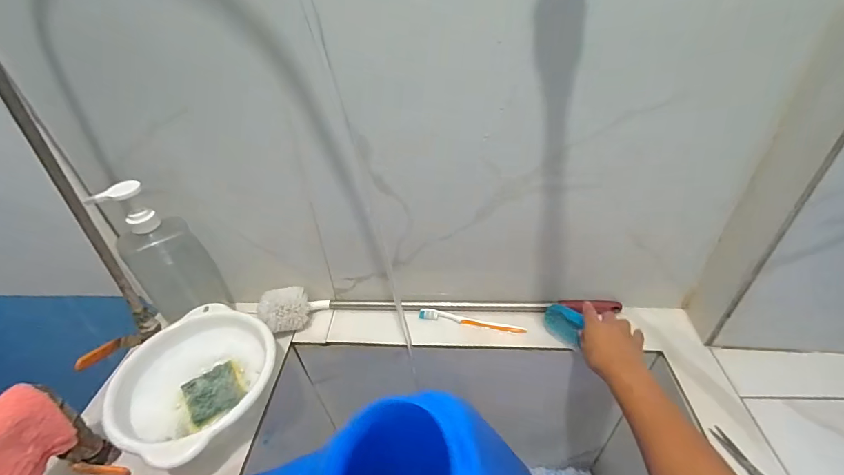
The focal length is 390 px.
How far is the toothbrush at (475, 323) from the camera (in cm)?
65.9
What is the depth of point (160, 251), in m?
0.549
